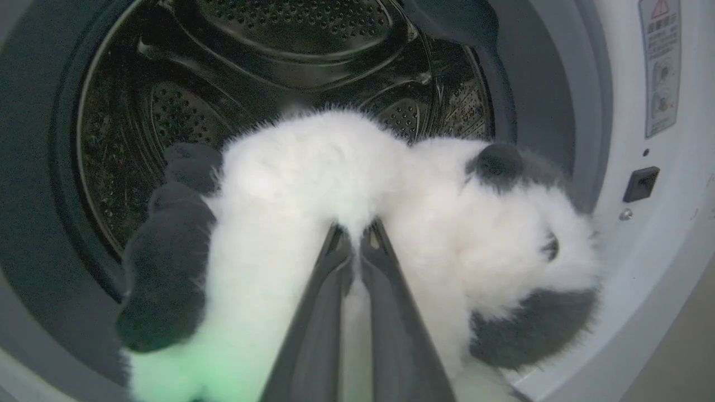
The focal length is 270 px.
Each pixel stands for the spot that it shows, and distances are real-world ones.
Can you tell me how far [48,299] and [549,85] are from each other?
0.942 feet

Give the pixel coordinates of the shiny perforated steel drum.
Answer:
[291,33]

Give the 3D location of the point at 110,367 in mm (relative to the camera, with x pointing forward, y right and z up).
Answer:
(155, -145, -103)

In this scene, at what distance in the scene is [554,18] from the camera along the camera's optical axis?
11.0cm

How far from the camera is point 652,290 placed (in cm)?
20.1

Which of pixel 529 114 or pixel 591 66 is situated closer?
pixel 591 66

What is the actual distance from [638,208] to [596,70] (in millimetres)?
114

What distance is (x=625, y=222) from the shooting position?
0.183 m

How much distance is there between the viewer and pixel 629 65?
0.433 feet

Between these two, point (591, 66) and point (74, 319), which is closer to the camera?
point (591, 66)

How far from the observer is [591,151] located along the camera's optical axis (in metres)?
0.147

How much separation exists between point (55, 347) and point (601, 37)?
0.316 meters

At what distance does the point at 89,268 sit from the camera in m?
0.176

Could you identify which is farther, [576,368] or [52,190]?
[576,368]

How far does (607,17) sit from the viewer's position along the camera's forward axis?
11.9cm

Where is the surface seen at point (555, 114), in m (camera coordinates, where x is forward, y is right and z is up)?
(0.139, 0.106, 0.042)

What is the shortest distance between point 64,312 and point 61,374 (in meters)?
0.033

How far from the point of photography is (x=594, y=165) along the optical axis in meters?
0.153
